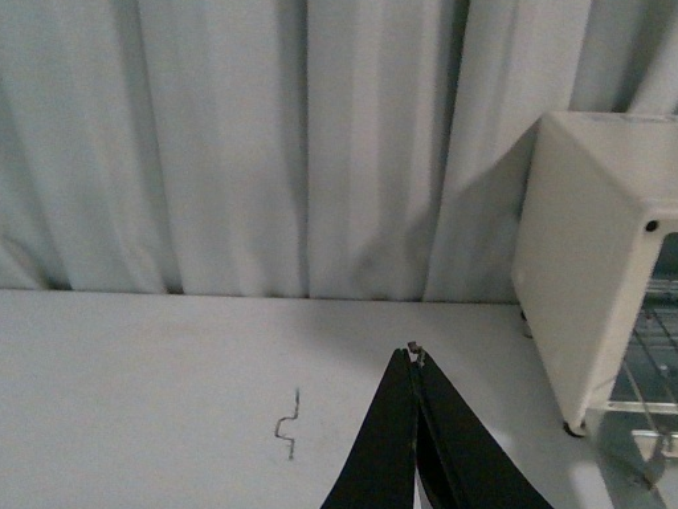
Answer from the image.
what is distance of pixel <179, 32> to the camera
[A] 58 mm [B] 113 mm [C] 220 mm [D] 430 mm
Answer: [D] 430 mm
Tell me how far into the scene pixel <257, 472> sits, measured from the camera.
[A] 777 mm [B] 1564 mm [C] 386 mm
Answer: [C] 386 mm
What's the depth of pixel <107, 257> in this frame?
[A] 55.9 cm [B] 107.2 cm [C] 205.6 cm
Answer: [A] 55.9 cm
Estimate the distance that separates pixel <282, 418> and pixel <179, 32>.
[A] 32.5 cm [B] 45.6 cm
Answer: [A] 32.5 cm
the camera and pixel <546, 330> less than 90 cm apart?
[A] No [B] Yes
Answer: [B] Yes
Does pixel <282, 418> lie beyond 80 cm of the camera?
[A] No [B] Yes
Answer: [A] No
